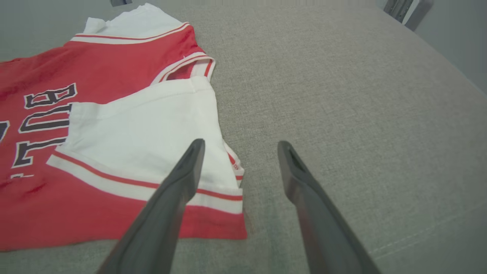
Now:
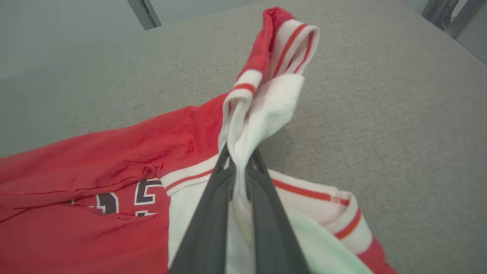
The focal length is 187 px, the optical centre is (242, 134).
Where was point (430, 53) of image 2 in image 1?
[389, 33]
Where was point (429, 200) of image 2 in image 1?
[395, 140]
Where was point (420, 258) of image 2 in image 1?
[392, 186]
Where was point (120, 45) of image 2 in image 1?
[93, 14]
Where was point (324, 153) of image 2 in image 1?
[305, 104]
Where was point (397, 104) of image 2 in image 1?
[364, 68]
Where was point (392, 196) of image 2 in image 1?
[364, 137]
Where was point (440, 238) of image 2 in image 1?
[406, 169]
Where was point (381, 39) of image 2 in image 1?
[348, 20]
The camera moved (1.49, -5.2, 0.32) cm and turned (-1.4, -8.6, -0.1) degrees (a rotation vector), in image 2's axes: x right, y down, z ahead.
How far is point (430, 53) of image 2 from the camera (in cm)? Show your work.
Same point in image 1: (389, 33)
Lens distortion: too large to triangulate
Depth ≈ 21.8 cm
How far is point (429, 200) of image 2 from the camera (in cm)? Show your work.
Same point in image 1: (395, 140)
Lens distortion: too large to triangulate
Depth ≈ 14.3 cm
